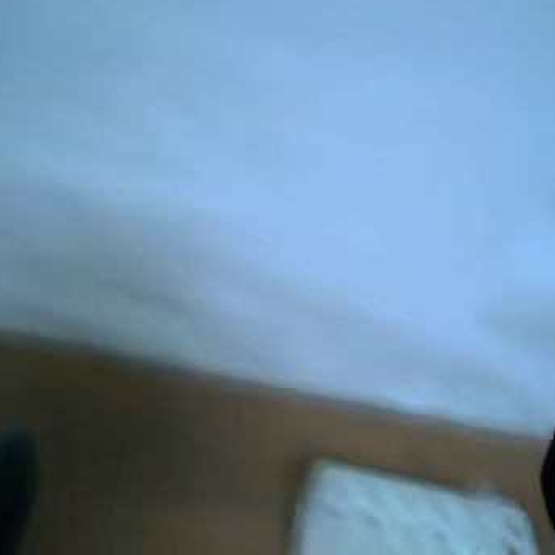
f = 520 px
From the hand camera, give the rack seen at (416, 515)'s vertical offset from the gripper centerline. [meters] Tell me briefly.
Looks like 0.290 meters down.
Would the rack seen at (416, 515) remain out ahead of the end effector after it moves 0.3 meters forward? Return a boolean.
false
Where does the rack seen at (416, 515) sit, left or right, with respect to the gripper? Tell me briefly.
Confirmed: right.
